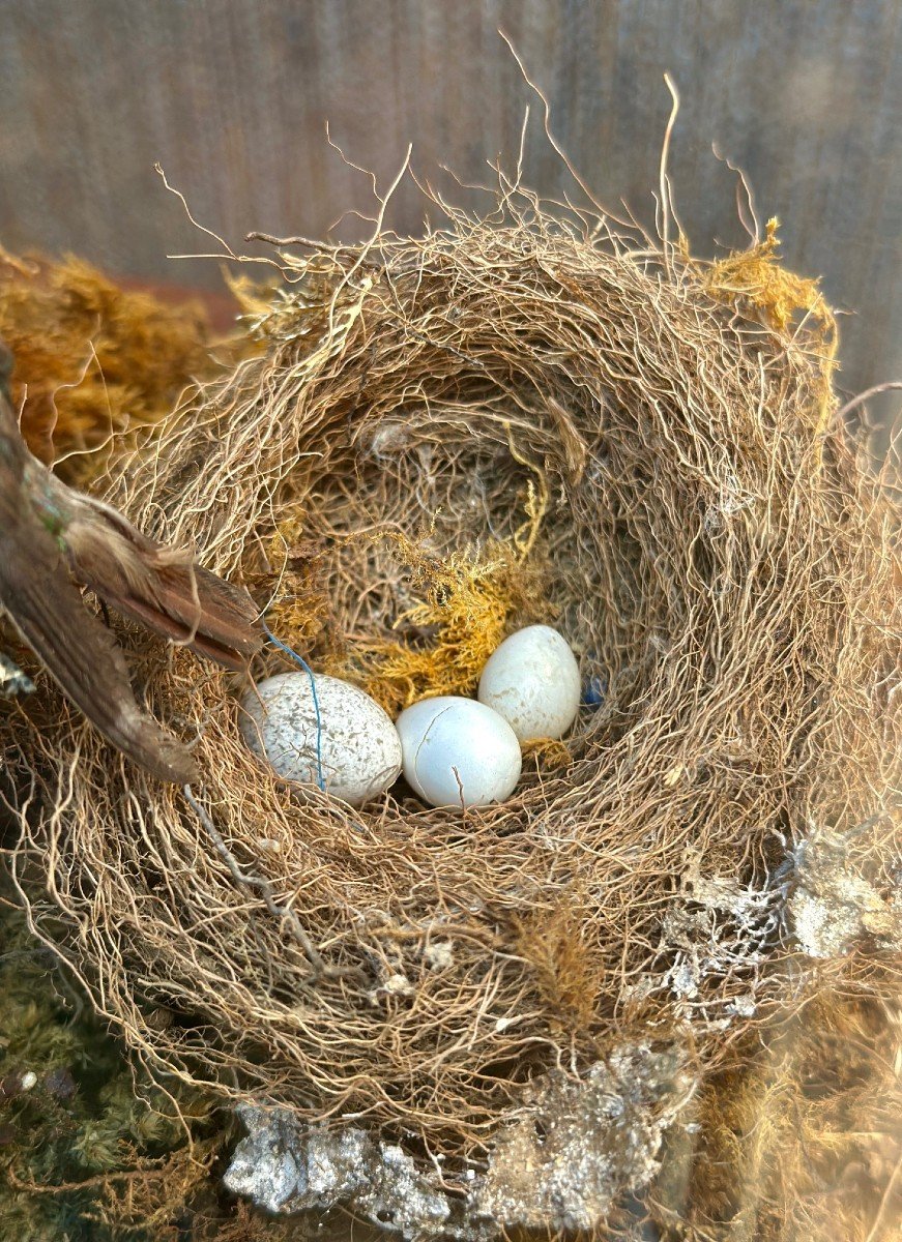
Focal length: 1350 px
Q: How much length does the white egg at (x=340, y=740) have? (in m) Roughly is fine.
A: 0.02m
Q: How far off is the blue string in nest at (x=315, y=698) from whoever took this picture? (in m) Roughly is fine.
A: 0.17m
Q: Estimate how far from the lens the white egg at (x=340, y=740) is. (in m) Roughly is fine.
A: 0.17m
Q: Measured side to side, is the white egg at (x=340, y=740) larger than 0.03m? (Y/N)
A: N
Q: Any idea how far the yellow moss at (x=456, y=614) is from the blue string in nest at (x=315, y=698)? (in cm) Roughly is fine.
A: 3cm
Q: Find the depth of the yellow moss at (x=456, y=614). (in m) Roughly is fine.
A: 0.19m
